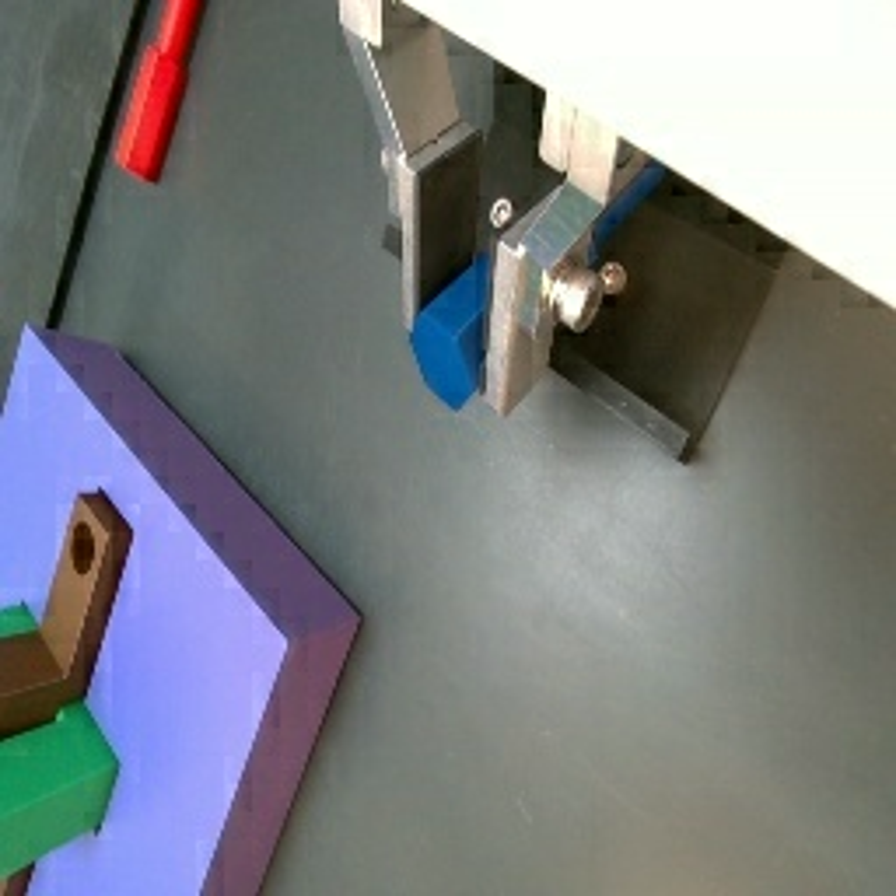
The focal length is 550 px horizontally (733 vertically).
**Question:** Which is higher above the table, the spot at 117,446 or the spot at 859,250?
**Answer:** spot at 859,250

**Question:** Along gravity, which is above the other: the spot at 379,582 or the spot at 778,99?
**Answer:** spot at 778,99

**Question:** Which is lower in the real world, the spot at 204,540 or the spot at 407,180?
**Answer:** spot at 204,540

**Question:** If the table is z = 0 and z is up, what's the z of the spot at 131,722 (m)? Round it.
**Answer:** 0.05

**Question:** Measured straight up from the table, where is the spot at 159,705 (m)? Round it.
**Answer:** 0.05

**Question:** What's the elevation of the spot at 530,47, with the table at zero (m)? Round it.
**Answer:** 0.15

